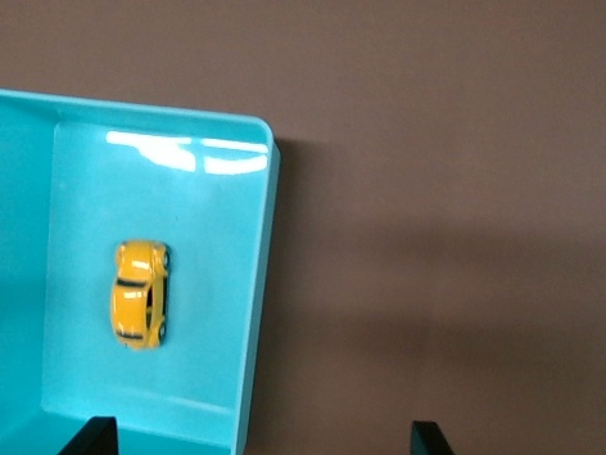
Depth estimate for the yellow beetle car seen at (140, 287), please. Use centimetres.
~45.5 cm
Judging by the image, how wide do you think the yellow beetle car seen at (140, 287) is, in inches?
~1.9 in
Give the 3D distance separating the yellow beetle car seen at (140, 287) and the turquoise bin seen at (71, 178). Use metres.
~0.133 m
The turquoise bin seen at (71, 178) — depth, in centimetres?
~48.2 cm
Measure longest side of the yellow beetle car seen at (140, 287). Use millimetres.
~102 mm
